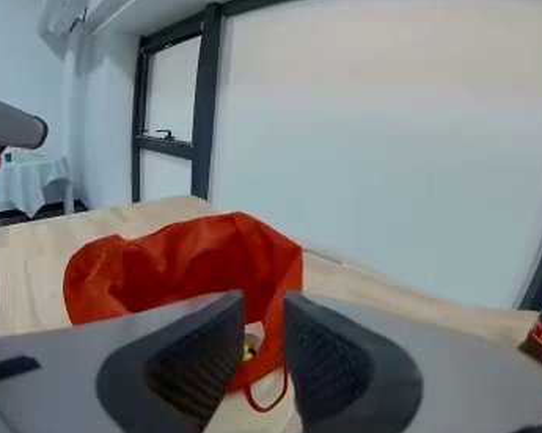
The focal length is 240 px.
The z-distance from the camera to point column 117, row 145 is 1.744 meters.
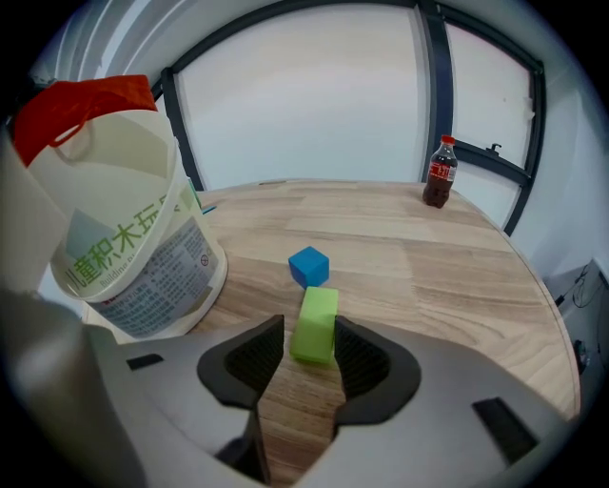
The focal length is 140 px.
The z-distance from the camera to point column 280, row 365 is 0.092 meters.
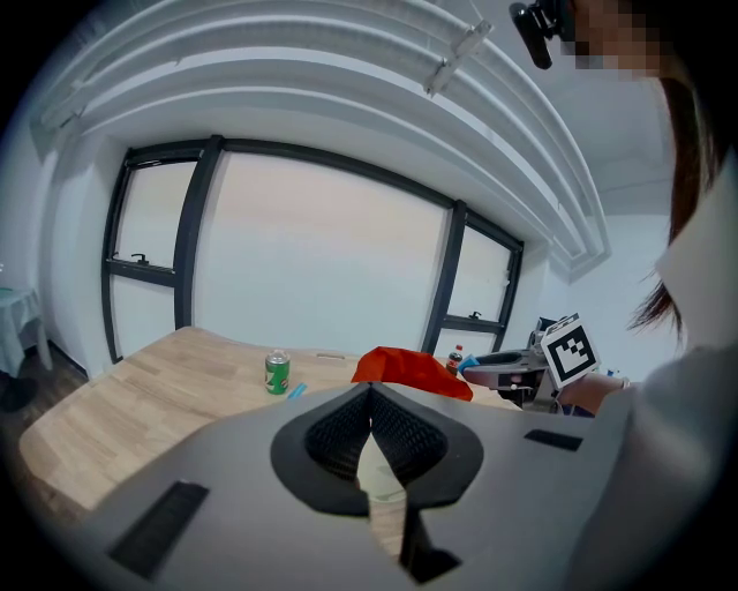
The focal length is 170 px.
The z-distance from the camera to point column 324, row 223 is 0.960 meters.
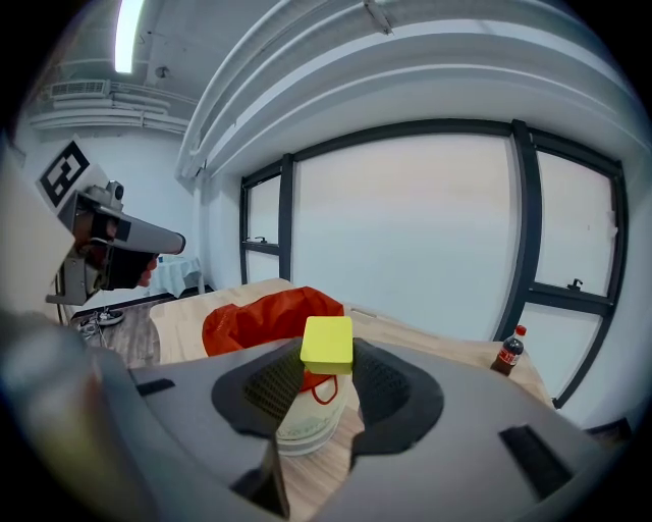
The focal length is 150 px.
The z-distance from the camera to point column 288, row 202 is 1.307 meters.
